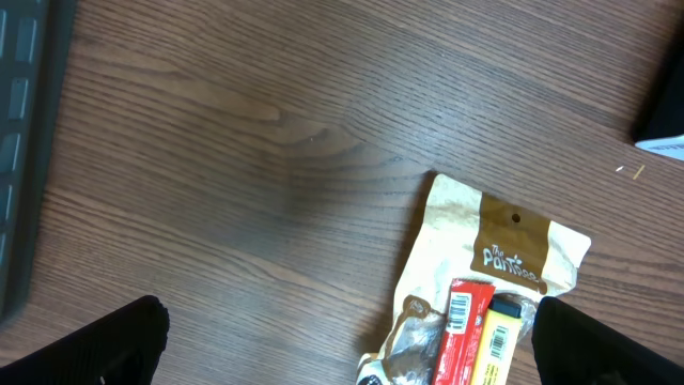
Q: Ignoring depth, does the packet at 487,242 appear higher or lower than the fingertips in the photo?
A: The packet at 487,242 is higher in the photo.
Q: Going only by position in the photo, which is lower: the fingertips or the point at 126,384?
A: In the photo, the point at 126,384 appears lower than the fingertips.
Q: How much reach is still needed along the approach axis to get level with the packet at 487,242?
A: Around 15.0 centimetres to go.
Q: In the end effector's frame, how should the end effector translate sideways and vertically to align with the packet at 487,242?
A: Shift 11.0 centimetres right and 7.7 centimetres down.
